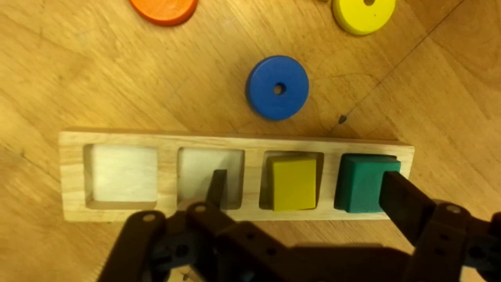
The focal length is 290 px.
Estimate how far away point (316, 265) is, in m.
0.077
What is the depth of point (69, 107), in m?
0.162
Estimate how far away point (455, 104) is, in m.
0.202
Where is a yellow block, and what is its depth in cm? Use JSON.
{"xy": [294, 184], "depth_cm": 16.9}
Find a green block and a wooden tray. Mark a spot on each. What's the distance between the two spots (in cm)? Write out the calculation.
Green block: at (366, 184), depth ~ 17.4 cm
Wooden tray: at (251, 143), depth ~ 17.0 cm
Difference in the image plane ~ 7.4 cm
Depth difference = 17.4 - 17.0 = 0.4 cm
Straight-line distance = sqrt(difference in the image plane**2 + depth difference**2) = sqrt(7.4**2 + 0.4**2) = 7.4 cm
